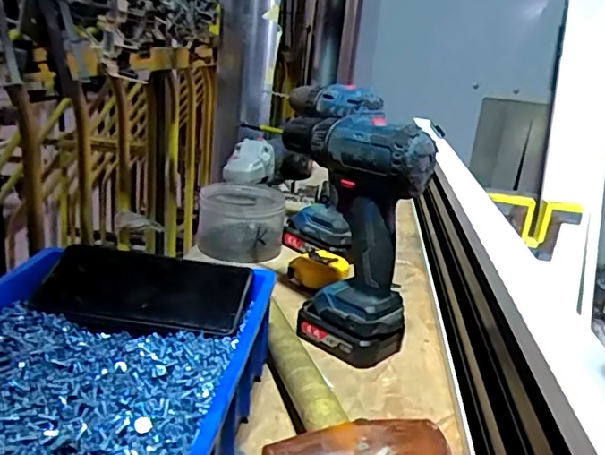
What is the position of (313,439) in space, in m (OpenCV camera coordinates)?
(0.006, 0.122, 0.323)

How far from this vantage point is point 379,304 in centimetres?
50.7

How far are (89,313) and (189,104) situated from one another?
41.67 inches

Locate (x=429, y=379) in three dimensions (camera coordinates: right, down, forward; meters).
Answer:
(0.114, 0.137, 0.505)

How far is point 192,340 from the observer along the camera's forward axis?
0.40 metres

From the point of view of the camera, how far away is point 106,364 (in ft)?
1.24

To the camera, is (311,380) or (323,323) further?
(323,323)

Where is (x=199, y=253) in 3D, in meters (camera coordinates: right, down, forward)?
(-0.136, 0.034, 0.738)

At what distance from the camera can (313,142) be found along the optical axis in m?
0.52

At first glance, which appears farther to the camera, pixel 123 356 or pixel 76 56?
pixel 76 56

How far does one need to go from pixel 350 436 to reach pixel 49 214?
7.880ft

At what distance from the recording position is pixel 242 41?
43.53 inches

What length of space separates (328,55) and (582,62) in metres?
1.17

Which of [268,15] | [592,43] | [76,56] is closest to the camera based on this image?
[76,56]

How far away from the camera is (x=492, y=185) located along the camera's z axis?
82.54 inches

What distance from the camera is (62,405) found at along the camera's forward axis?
0.32 meters

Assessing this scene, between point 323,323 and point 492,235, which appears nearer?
point 323,323

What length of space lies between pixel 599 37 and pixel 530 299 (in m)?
0.90

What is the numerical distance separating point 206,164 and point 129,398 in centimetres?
139.2

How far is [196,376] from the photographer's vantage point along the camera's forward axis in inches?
14.04

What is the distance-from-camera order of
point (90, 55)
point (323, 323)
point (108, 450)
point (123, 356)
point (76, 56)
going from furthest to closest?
point (90, 55)
point (76, 56)
point (323, 323)
point (123, 356)
point (108, 450)

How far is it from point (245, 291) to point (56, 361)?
0.14m

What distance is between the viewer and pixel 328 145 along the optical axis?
1.632 feet
